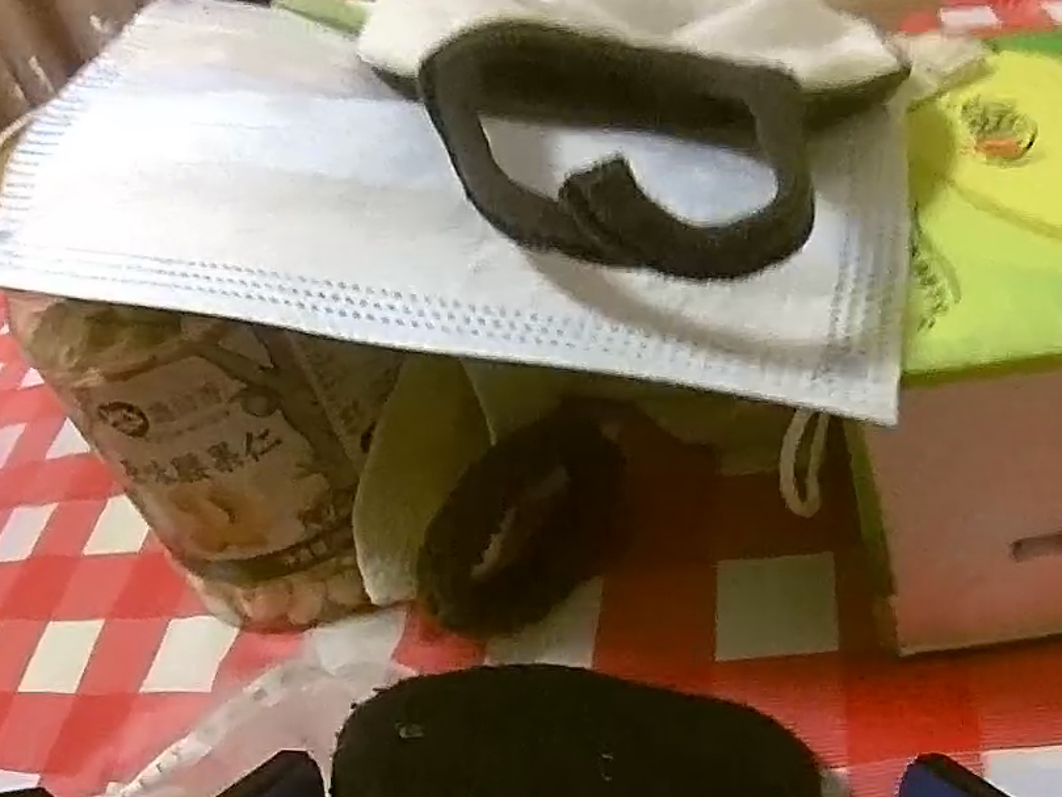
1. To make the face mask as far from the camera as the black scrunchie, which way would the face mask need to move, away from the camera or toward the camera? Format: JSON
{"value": "away from the camera"}
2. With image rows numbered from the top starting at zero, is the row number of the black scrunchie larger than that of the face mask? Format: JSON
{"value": "yes"}
